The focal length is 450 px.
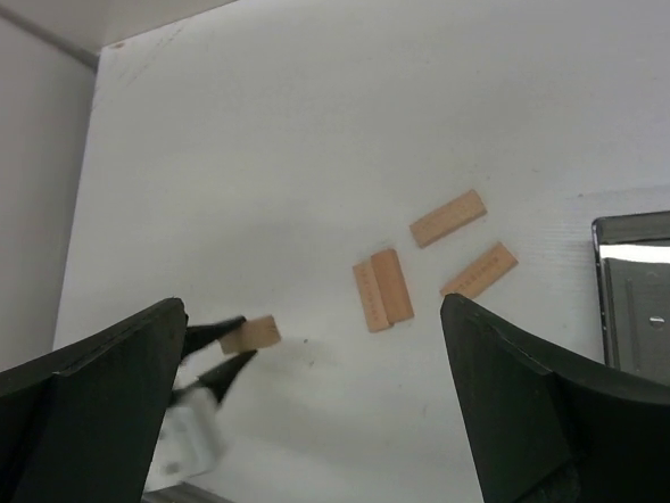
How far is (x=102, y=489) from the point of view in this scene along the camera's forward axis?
9.5cm

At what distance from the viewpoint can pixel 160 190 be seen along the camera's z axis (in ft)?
2.289

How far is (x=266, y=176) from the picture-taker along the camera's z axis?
59.4 cm

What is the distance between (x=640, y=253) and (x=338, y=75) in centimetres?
38.2

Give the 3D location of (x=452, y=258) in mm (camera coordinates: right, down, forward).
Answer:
(119, 7, 458)

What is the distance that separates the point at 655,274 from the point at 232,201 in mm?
484

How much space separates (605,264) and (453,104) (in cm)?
22.0

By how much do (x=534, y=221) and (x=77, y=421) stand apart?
418mm

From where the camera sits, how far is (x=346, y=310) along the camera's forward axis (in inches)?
20.04

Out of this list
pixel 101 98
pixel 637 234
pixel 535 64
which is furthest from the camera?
pixel 101 98

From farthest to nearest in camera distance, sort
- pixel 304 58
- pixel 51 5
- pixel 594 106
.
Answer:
pixel 51 5 → pixel 304 58 → pixel 594 106

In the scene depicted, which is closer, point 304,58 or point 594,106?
point 594,106

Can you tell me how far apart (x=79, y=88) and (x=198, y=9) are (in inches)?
14.72

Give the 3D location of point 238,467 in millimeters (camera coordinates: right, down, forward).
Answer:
(-119, 266, 552)

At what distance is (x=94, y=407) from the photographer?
92mm

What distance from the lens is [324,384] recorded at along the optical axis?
1.670 feet

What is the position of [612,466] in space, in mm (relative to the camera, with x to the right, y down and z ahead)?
(38, 29, 62)

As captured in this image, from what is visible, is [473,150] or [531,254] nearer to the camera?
[531,254]

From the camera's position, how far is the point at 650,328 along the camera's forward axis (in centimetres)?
36.8

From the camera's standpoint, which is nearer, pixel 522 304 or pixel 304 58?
pixel 522 304

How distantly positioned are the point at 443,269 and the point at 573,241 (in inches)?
4.80

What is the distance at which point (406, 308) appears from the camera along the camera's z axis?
0.462 m

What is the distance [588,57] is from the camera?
41.9 centimetres
